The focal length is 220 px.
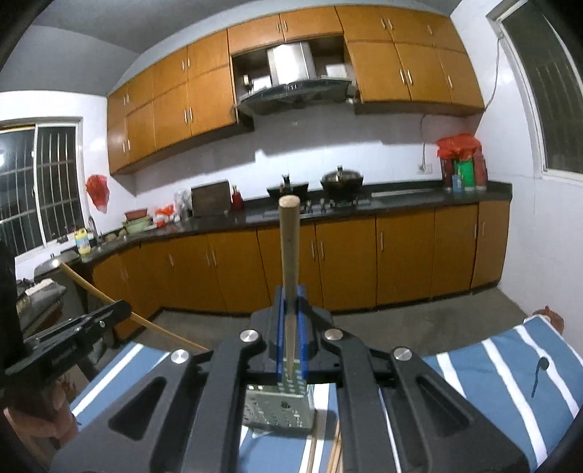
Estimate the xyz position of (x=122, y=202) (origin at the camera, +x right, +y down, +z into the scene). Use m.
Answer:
(-1.902, -0.393, 2.002)

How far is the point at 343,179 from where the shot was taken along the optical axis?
4.630ft

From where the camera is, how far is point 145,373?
0.395m

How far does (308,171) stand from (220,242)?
3.017ft

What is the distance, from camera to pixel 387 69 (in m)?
1.150

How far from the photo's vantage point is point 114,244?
1.541 m

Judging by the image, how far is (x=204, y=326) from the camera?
1.607 meters

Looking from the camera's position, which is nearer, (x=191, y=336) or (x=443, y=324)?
(x=443, y=324)

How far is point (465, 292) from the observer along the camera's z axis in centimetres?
135.0

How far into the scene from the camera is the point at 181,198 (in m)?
1.969

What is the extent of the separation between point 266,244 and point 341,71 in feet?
5.257

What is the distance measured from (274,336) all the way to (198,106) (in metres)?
1.884

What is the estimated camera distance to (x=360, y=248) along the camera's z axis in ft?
4.454

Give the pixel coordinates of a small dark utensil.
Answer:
(543, 363)

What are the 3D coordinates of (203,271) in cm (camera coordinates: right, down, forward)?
(-65.8, 26.1, 160.3)

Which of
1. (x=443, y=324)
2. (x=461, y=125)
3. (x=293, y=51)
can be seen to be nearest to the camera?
(x=443, y=324)

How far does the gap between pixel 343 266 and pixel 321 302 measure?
1.039 feet

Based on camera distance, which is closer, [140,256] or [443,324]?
[443,324]
